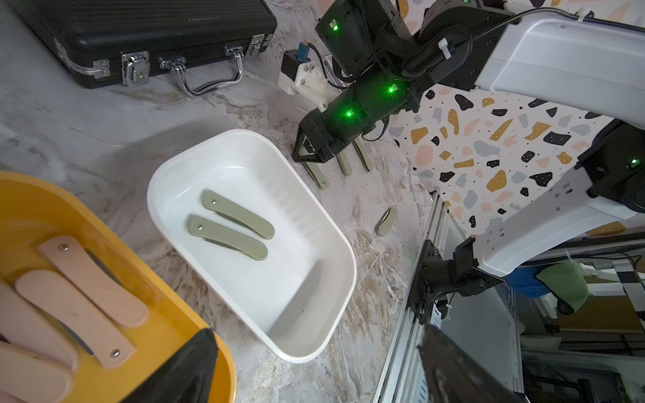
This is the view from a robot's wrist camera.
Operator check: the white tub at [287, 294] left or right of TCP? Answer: The answer is left.
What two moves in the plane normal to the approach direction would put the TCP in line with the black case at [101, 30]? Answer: Adjust 0.202 metres to the left and 0.133 metres up.
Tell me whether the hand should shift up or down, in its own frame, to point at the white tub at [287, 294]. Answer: To aim directly at the white tub at [287, 294], the end effector must shift, in its own frame, down.
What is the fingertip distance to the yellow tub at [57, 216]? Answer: Looks like 0.231 metres.
